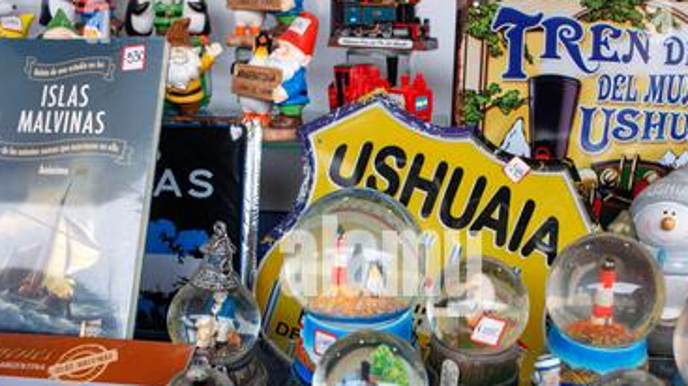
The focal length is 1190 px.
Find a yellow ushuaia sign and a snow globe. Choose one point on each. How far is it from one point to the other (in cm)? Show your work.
Yellow ushuaia sign: pixel (435, 203), depth ~ 57.8 cm
Snow globe: pixel (351, 270), depth ~ 53.9 cm
Gap across the image ~ 5.2 cm
Depth gap = 57.8 - 53.9 = 3.9 cm
Total distance = sqrt(gap across the image**2 + depth gap**2) = sqrt(5.2**2 + 3.9**2) = 6.5 cm
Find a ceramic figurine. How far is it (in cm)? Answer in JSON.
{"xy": [683, 225], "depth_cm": 55.0}
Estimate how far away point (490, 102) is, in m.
0.613
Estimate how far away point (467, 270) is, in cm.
52.1
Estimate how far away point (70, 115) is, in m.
0.559
